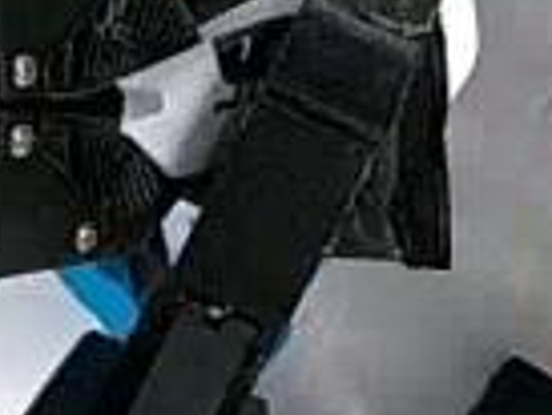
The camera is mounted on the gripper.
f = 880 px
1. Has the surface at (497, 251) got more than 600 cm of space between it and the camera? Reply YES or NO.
NO
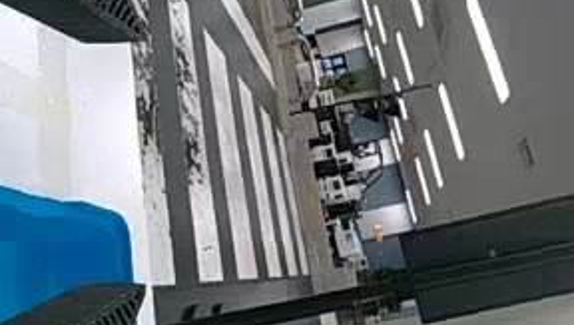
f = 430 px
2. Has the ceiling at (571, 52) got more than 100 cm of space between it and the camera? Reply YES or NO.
YES
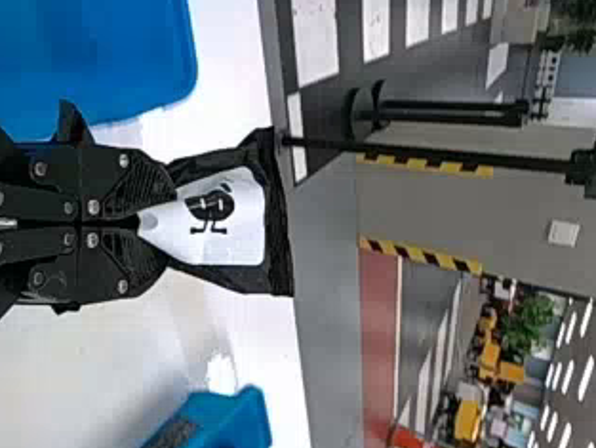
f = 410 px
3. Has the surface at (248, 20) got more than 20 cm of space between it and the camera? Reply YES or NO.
YES
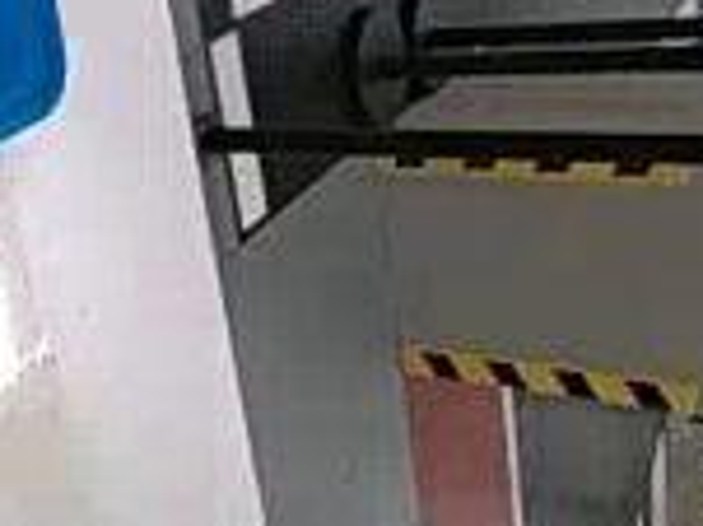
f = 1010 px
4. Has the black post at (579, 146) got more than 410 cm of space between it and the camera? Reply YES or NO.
NO
